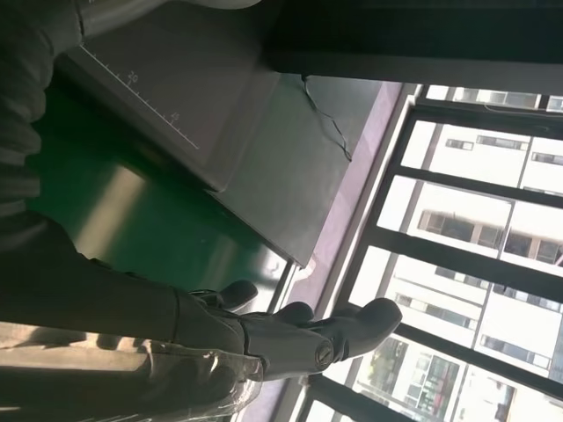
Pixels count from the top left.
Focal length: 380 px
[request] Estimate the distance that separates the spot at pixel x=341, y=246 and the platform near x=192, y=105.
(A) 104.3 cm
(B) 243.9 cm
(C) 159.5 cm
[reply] C
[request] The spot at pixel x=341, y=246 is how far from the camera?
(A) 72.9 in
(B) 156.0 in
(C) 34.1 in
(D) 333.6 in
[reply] A
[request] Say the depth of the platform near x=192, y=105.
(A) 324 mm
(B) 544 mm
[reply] A
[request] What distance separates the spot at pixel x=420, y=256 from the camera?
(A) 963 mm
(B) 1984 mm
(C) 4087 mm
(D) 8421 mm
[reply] B
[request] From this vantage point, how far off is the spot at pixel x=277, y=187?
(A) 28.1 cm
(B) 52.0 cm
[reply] B
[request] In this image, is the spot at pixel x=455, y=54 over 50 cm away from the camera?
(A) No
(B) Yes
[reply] A
